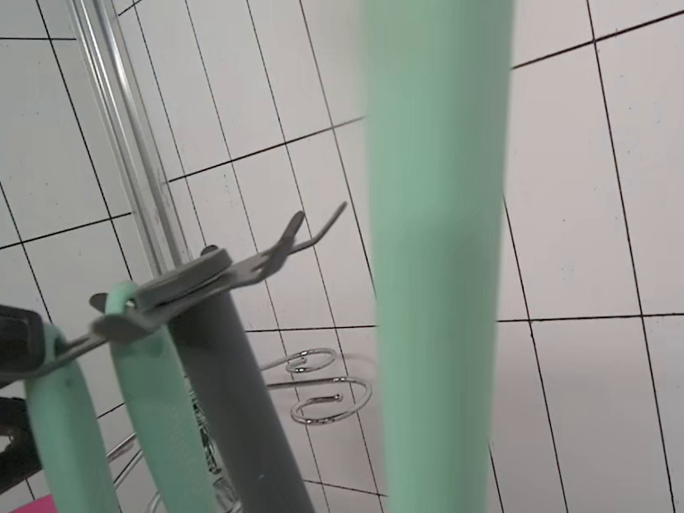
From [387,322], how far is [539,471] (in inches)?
16.07

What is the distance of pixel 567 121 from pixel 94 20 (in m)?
0.478

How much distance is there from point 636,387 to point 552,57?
0.204m

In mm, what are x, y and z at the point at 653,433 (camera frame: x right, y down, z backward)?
(205, 109, -336)

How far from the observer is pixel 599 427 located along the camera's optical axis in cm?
36.0

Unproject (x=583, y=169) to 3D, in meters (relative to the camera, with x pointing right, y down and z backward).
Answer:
(0.151, -0.050, -0.322)

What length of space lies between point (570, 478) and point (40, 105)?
0.556 metres

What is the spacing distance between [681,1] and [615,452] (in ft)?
0.880

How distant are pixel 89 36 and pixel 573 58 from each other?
480 millimetres

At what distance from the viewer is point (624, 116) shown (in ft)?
0.973

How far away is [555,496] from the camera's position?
396mm

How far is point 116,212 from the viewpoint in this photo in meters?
0.612

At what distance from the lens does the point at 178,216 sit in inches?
24.49

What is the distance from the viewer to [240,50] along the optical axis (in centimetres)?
49.3

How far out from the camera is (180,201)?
24.10 inches

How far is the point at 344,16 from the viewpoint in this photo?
410 millimetres

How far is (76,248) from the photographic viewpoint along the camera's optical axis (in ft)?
1.908

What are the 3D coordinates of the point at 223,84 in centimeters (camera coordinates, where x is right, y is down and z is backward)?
(-10.0, -14.3, -51.9)
